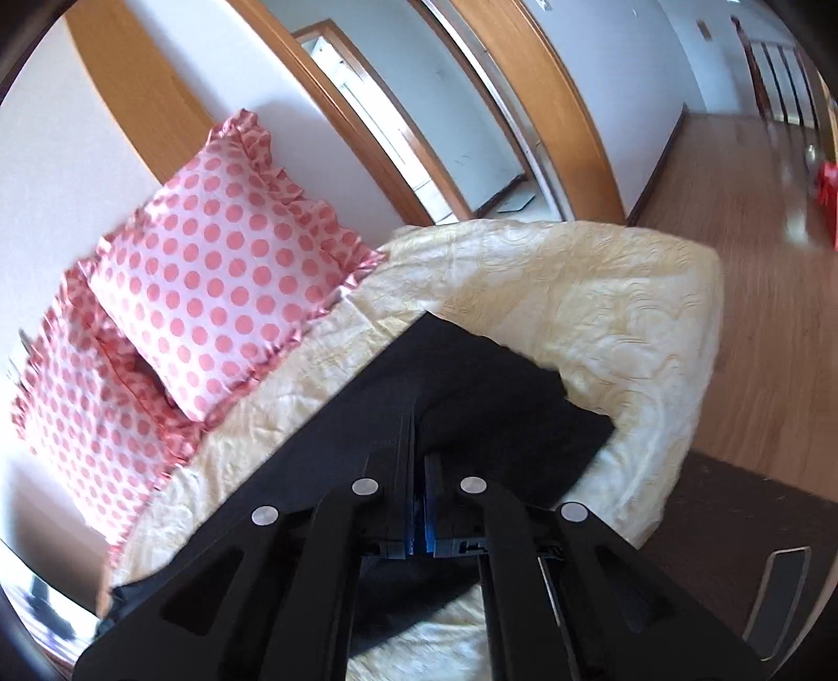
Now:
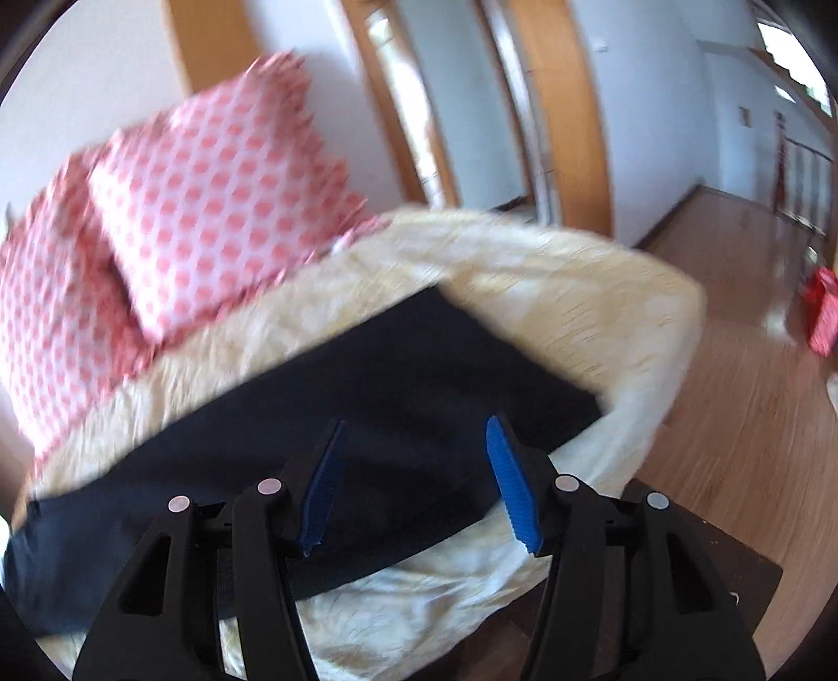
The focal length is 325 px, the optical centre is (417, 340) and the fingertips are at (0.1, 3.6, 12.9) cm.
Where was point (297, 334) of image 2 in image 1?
[323, 398]
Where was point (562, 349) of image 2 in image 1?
[577, 369]
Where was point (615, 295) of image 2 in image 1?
[624, 289]
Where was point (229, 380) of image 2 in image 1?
[270, 451]
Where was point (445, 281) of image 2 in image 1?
[452, 310]
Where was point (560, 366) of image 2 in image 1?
[577, 390]
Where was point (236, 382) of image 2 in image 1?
[277, 448]
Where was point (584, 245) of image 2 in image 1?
[581, 236]
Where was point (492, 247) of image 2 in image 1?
[489, 261]
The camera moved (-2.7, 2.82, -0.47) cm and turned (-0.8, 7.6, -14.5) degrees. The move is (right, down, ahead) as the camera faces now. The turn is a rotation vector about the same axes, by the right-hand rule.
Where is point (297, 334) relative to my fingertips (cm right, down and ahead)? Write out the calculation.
Match in image 1: (323, 398)
Lens distortion: small
Corrected for the turn = (323, 398) rotated by (0.8, -7.6, 14.5) degrees = (263, 364)
Parallax in x = 263 − 297 = -34 px
Pixels from centre = 263 − 417 = -154 px
Depth = (focal length × move right − pixels from centre × move ahead) ÷ parallax = (325 × (-2.7) − (-154) × (-0.47)) ÷ (-34) = (-877.5 − 72.38) ÷ (-34) = -949.88 ÷ (-34) = 27.9 cm
Right of the camera ≈ -10.9 cm
Down from the camera ≈ -0.6 cm
From the fingertips = (right, down, depth) − fingertips = (-10.9, -0.6, 27.9) − (0.1, 3.6, 12.9) = (-11.0, -4.2, 15.0) cm
If I closed now, would that point be between the fingertips? no
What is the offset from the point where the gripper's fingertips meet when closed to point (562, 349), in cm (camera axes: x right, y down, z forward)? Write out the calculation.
Match in image 1: (577, 369)
Lens distortion: small
Corrected for the turn = (577, 369) rotated by (0.8, -7.6, 14.5) degrees = (516, 395)
Parallax in x = 516 − 562 = -46 px
Pixels from centre = 516 − 417 = 99 px
Depth = (focal length × move right − pixels from centre × move ahead) ÷ parallax = (325 × (-2.7) − 99 × (-0.47)) ÷ (-46) = (-877.5 − (-46.53)) ÷ (-46) = -830.97 ÷ (-46) = 18.1 cm
Right of the camera ≈ 8.7 cm
Down from the camera ≈ 0.5 cm
From the fingertips = (right, down, depth) − fingertips = (8.7, 0.5, 18.1) − (0.1, 3.6, 12.9) = (8.6, -3.1, 5.2) cm
If I closed now, would that point be between the fingertips? no
